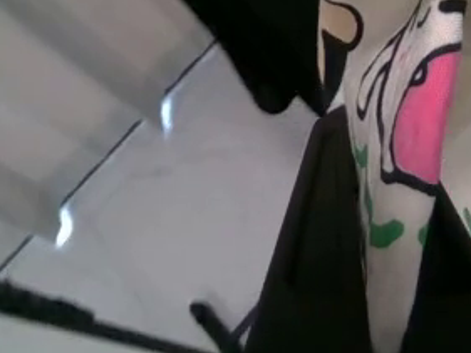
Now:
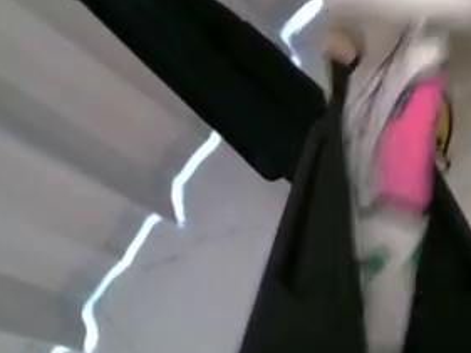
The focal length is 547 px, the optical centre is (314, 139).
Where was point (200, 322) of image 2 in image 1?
[178, 232]
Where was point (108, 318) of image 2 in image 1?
[86, 219]
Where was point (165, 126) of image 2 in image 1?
[163, 36]
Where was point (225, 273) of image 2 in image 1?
[209, 189]
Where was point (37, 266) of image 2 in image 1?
[21, 155]
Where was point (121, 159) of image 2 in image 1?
[118, 60]
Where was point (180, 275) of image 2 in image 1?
[163, 184]
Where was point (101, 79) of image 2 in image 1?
out of view
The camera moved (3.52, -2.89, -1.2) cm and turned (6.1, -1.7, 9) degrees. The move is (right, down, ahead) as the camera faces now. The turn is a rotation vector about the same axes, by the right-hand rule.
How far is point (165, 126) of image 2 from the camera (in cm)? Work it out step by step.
Match in image 1: (163, 36)
Lens distortion: small
With the camera's turn undone = (163, 36) rotated by (-6.1, 1.7, -9) degrees = (173, 119)
Shift in x = 173 - 165 = 8 px, too small to triangulate
Estimated depth ≈ 150.6 cm
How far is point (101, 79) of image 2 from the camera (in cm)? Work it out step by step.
Match in image 1: out of view, so can't triangulate
Estimated depth ≈ 131.1 cm
